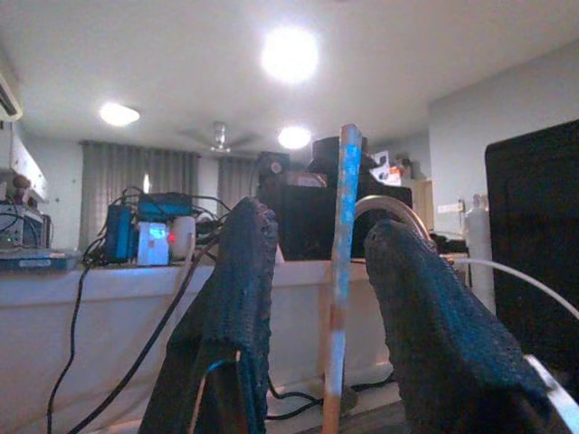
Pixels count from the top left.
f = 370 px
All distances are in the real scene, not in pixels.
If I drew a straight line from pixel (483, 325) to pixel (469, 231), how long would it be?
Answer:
Approx. 65.2 centimeters.
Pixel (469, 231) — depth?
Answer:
Approx. 64.9 centimeters.
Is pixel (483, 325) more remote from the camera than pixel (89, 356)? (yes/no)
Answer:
No.
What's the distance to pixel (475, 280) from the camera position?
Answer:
Approx. 64.7 centimeters.
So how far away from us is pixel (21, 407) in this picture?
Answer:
Approx. 40.7 centimeters.
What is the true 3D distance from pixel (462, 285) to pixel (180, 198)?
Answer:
Approx. 51.0 centimeters.
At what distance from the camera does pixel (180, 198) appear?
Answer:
Approx. 53.9 centimeters.
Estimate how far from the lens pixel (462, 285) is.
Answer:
Approx. 7.1 centimeters.
